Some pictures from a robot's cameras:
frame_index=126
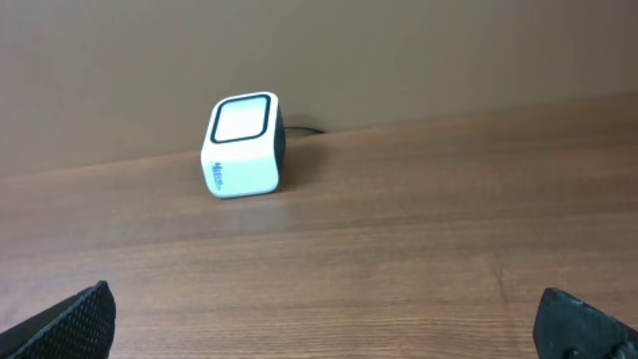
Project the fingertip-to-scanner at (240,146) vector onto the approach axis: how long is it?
Looks like 0.385 meters.

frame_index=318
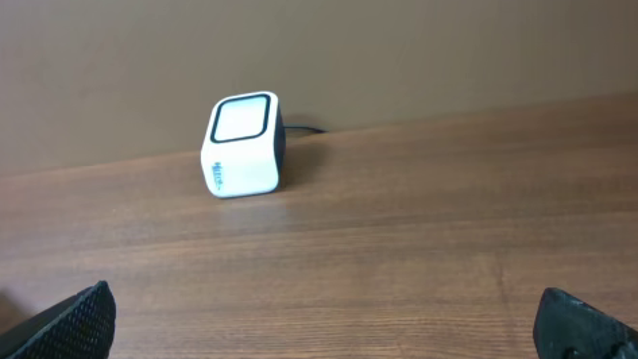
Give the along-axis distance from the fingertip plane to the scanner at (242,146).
Around 0.384 meters forward.

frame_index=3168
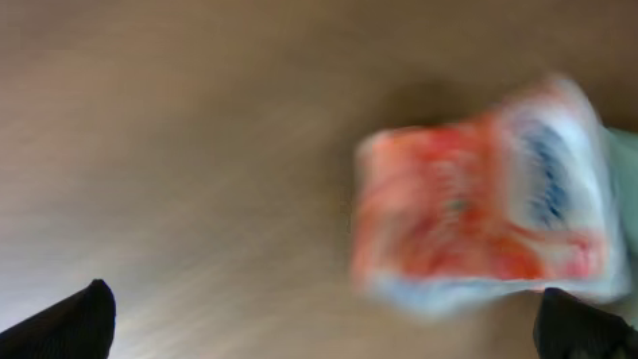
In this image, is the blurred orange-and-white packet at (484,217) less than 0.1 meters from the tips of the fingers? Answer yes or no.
yes

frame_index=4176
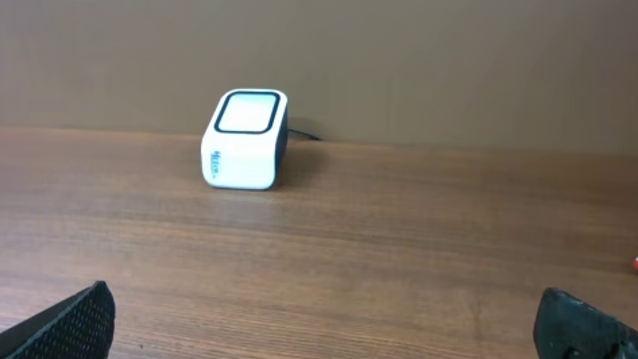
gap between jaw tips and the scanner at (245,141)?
Roughly 0.422 meters.

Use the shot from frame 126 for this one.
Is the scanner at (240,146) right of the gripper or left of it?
Left!

